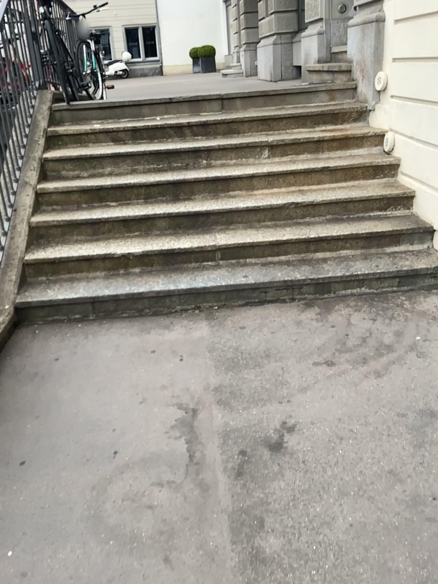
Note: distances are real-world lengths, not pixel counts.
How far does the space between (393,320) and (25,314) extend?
234 centimetres

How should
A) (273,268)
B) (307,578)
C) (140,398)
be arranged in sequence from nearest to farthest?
1. (307,578)
2. (140,398)
3. (273,268)

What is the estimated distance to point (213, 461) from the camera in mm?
2240

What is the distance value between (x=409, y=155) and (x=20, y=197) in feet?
9.50

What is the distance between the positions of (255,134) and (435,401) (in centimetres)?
292

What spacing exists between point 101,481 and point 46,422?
542 mm

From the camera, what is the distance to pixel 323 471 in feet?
7.03

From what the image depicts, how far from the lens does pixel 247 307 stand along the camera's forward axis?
3.63 m

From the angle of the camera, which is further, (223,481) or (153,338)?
(153,338)

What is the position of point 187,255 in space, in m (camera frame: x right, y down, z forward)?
(-0.22, -0.26, 3.96)

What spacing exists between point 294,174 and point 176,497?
2.99 m

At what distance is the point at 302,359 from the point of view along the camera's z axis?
295 centimetres

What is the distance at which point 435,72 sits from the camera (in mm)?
3644

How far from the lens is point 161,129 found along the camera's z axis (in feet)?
16.0

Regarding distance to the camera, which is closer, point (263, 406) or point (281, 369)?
point (263, 406)

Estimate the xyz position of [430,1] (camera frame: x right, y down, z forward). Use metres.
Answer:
(1.37, -1.89, 3.65)

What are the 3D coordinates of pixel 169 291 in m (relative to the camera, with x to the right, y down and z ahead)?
(-0.34, 0.00, 3.78)

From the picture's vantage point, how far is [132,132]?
4.89 m

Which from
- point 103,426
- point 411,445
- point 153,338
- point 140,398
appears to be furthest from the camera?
point 153,338

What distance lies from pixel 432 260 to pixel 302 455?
6.50 ft

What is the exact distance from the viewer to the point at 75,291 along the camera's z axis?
3.73 m

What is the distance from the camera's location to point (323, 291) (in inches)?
146

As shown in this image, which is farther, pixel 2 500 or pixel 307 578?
pixel 2 500
